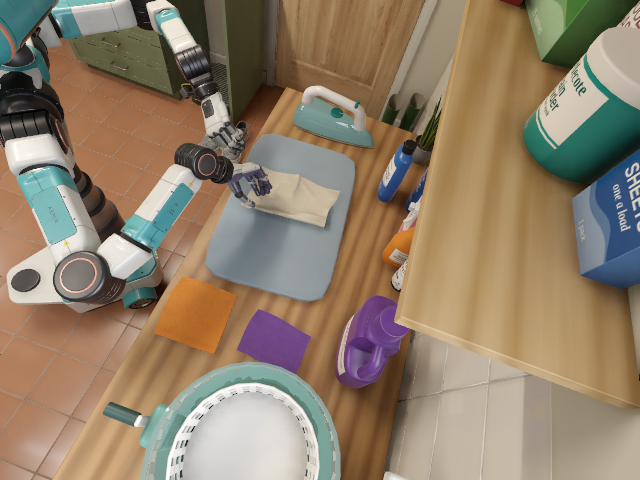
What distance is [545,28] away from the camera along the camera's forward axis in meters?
0.535

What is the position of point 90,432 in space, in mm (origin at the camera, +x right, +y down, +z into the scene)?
(-461, 387, 715)

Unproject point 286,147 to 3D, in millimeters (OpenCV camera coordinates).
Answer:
(-106, -293, 1128)

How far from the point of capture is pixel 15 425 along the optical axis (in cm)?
141.3

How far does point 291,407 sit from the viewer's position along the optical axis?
2.299 ft

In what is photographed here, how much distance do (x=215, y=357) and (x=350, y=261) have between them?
424mm

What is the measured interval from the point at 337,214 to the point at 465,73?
0.593 metres

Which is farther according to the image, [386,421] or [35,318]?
[35,318]

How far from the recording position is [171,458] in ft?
1.850

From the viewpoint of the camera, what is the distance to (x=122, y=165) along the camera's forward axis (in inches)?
80.82

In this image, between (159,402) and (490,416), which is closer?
(490,416)

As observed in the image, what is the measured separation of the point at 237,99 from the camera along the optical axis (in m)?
2.222

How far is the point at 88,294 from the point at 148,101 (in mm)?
2053

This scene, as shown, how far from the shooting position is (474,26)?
547mm

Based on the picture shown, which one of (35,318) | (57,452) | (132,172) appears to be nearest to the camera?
(57,452)

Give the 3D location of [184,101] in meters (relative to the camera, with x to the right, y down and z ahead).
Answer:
(-0.899, -0.919, 2.359)

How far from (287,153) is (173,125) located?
4.830ft

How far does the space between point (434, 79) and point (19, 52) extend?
2005mm

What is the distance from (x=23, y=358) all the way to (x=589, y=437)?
196.1 cm

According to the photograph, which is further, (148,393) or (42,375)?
(42,375)

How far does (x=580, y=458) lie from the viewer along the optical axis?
0.343m

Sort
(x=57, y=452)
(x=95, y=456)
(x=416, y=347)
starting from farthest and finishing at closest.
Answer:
1. (x=57, y=452)
2. (x=416, y=347)
3. (x=95, y=456)

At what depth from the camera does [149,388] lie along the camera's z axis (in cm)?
76.7
